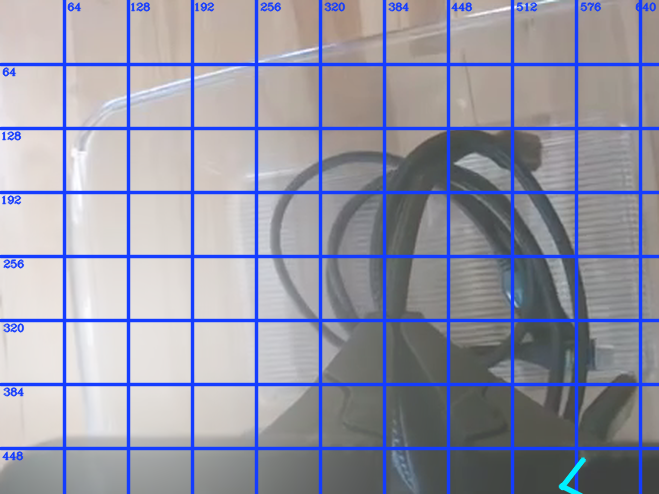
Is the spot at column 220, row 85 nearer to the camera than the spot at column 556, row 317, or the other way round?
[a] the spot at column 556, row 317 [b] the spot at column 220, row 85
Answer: a
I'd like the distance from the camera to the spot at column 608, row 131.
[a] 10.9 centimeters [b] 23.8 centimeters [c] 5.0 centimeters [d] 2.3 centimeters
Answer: b
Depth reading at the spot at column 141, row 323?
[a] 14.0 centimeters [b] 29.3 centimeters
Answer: b
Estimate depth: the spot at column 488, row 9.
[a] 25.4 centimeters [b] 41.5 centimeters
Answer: a
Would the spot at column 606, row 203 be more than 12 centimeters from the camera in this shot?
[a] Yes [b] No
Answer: a
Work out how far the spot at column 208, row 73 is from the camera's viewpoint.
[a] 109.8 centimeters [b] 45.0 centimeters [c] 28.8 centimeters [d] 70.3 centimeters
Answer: c
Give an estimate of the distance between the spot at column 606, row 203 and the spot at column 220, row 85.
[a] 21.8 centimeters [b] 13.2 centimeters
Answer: a
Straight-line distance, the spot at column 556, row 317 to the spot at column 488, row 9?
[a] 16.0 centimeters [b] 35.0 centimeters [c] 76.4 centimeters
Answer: a
